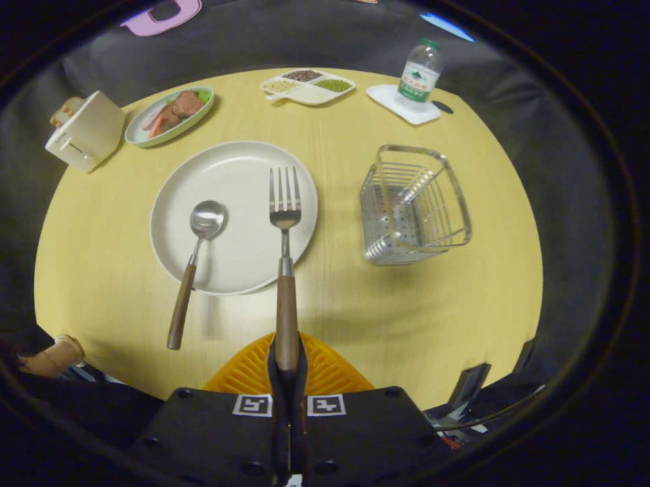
How far does the point at <454, 160> lie from the point of view of this shot? [centimetres] No need to be exact. Answer in a sentence.
Answer:
The point at <454, 160> appears at a camera distance of 31 cm.
Distance from the point at <402, 301> to the point at <411, 373>? [centimetres] No need to be exact. Answer in a sentence.
Answer:
The segment joining the point at <411, 373> and the point at <402, 301> has a length of 11 cm.
From where this photo was taken, how far away is the plain cream-white round plate? [centimetres] No need to be exact. Answer in a sentence.
Answer:
As far as I can tell, the plain cream-white round plate is 26 cm from the camera.
Give the pixel coordinates of a round table.
Answer:
<124, 271>
